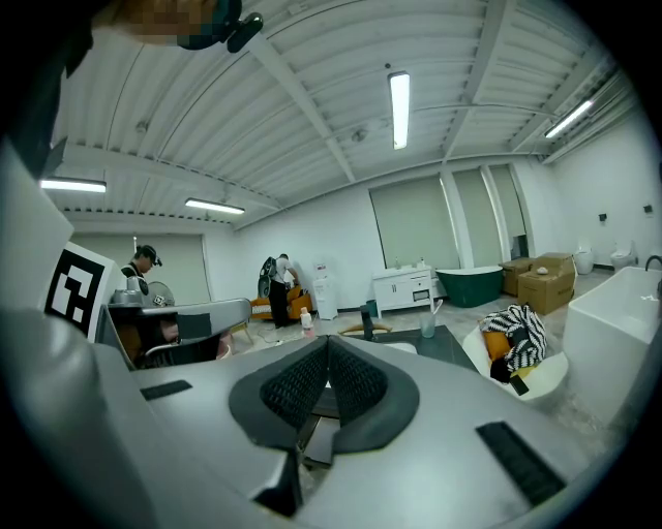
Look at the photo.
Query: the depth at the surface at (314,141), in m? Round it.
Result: 1.81 meters.
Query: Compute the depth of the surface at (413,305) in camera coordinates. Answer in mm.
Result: 2415 millimeters.
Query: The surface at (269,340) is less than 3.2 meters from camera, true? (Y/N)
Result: Y.
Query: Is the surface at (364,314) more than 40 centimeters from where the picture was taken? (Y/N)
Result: Y.
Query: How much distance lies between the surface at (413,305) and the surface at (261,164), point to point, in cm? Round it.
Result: 337 centimeters.
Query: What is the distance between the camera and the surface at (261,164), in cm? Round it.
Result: 206 centimeters.
